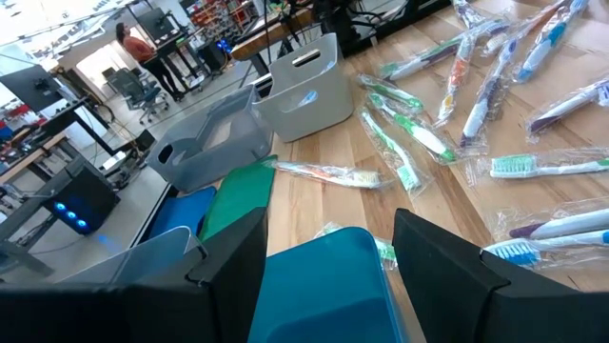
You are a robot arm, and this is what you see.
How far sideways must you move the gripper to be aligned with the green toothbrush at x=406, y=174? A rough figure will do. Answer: right: 0.09m
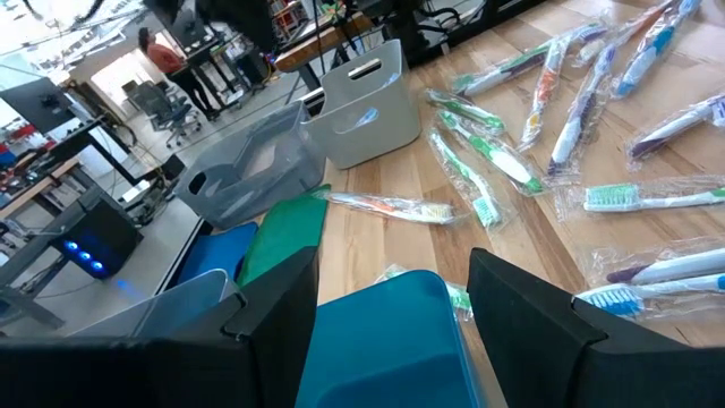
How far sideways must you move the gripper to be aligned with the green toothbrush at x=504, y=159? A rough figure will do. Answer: right: 0.12m
